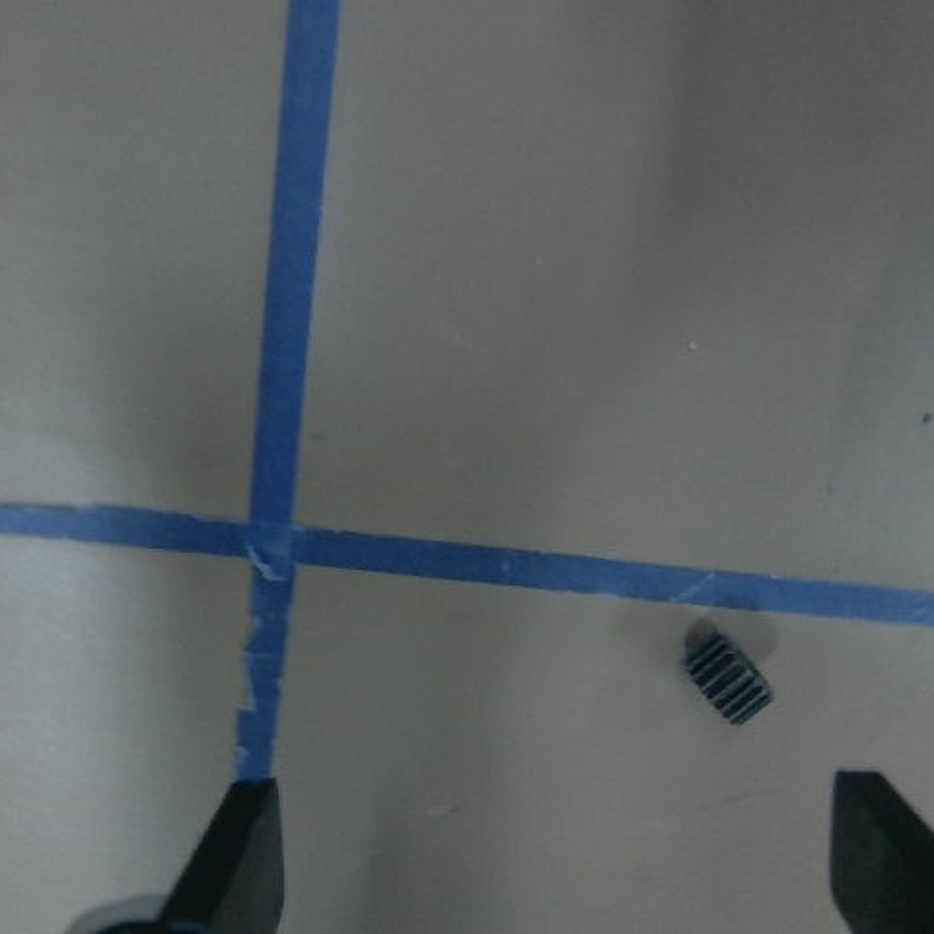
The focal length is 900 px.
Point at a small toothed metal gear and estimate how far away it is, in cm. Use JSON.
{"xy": [722, 672], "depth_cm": 22.9}
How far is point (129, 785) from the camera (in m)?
0.23
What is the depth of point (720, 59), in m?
0.19
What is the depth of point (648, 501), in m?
0.22
